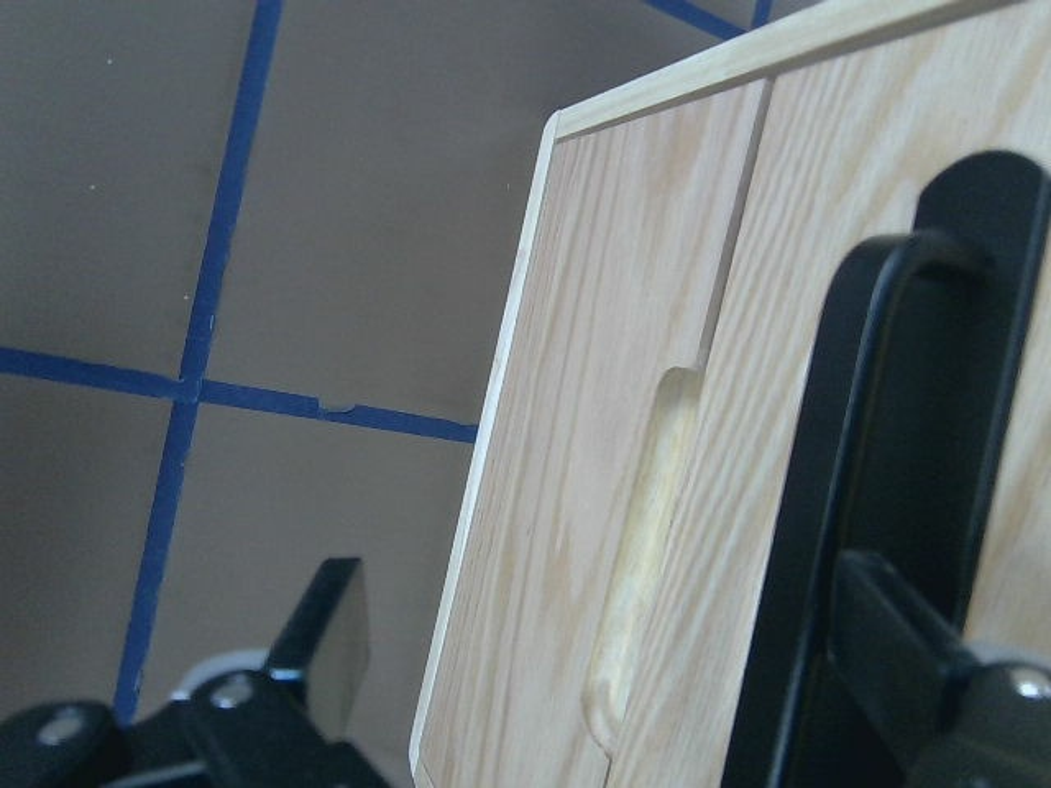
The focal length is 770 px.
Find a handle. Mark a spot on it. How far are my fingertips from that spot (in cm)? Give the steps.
Where the fingertips would meet: pixel (594, 577), depth: about 15.9 cm
Handle: pixel (669, 442), depth: about 25.1 cm
Ahead = object depth - fingertip depth = 25.1 - 15.9 = 9.2 cm
Right of the fingertips: about 3.1 cm
Down from the fingertips: about -2.2 cm
Straight-line distance = sqrt(ahead^2 + right^2 + down^2) = sqrt(9.2^2 + 3.1^2 + (-2.2)^2) = 10.0 cm
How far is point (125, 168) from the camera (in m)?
0.304
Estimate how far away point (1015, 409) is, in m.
0.151
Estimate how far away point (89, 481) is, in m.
0.316
